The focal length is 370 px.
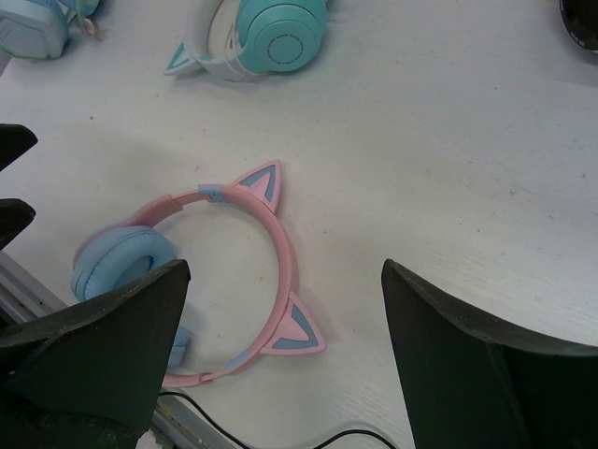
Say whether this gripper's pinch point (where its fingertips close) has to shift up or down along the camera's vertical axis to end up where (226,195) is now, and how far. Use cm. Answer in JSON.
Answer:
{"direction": "up", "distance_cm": 4.9}

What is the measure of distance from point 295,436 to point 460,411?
246 millimetres

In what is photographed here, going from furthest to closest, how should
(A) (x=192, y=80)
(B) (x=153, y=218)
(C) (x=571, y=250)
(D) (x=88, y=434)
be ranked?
(A) (x=192, y=80)
(B) (x=153, y=218)
(C) (x=571, y=250)
(D) (x=88, y=434)

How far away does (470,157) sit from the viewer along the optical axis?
295 millimetres

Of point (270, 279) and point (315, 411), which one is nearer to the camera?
point (315, 411)

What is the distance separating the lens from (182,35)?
45.2 centimetres

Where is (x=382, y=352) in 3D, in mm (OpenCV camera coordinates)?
(64, 95, 283)

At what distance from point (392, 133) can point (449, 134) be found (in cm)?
4.7

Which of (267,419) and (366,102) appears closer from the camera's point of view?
(267,419)

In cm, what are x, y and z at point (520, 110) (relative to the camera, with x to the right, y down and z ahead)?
(17.8, -9.6, 29.0)

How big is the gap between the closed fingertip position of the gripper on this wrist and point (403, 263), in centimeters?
17.0

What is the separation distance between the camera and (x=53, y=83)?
1.718 ft

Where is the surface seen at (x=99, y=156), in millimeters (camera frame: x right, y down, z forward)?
(-249, -91, 451)

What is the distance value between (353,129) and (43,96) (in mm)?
472

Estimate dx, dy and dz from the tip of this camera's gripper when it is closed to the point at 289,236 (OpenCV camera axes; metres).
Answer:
(-0.003, -0.011, 0.186)

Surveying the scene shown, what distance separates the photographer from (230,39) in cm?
41.7

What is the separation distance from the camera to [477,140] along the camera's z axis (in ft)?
0.973

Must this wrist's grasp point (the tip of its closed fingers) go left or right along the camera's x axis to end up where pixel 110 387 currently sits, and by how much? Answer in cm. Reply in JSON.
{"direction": "left", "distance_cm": 4.0}

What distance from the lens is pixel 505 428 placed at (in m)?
0.068

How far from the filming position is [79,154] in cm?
46.6

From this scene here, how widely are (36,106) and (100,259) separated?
37.0 cm

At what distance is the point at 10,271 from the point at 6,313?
0.175 feet

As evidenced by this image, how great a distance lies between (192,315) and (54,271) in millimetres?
208

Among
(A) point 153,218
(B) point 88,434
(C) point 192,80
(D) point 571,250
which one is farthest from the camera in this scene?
(C) point 192,80

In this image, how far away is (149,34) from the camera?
18.67 inches

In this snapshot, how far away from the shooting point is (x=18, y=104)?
1.782 feet

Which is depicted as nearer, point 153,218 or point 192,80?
point 153,218
